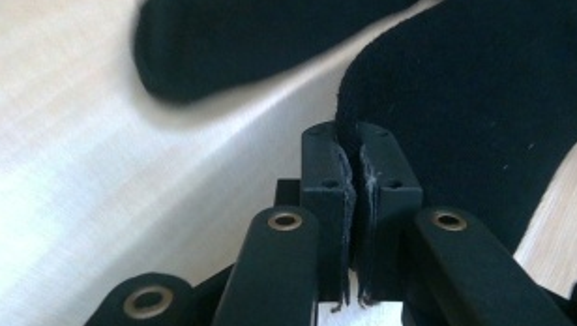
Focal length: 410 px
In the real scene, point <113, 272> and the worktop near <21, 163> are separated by 4.4 cm, point to point.
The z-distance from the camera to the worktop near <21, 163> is 12.7 cm.
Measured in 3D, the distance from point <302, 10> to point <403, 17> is 5.5 cm.
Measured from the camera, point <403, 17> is 19.9 cm away.
